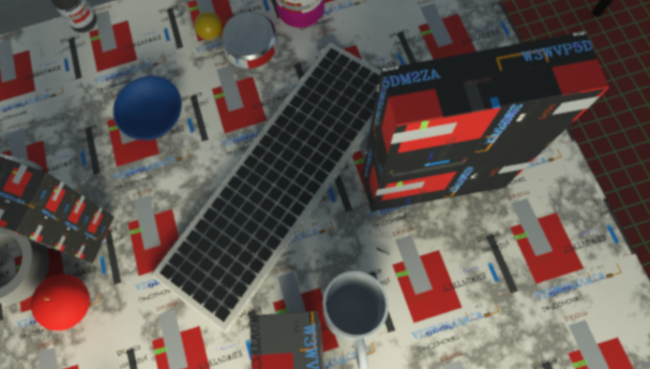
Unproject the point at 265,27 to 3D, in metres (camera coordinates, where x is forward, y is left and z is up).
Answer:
(0.820, 0.091, 0.239)

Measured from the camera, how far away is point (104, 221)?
0.741 m

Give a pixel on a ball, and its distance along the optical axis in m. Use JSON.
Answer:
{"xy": [208, 25], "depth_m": 0.818}

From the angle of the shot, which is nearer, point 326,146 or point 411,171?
point 411,171

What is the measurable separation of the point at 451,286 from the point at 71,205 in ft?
1.624

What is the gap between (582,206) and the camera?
30.39 inches

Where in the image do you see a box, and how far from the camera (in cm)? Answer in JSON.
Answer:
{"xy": [38, 208], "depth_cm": 58.0}

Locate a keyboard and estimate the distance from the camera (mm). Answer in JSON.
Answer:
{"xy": [272, 189], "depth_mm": 762}

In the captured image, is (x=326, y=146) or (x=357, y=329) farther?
(x=326, y=146)

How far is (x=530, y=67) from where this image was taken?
50.0 cm

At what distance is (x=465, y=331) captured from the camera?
0.723 m

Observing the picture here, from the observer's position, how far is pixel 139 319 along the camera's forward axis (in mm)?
726

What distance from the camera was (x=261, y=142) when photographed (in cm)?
78.4

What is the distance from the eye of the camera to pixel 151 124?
807mm

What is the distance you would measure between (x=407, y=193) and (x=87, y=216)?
1.361ft

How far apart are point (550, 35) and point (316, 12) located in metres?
1.007

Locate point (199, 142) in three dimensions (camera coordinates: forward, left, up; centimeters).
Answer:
(80.2, 18.7, 6.3)

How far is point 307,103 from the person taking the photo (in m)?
0.802

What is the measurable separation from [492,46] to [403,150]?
0.388 metres
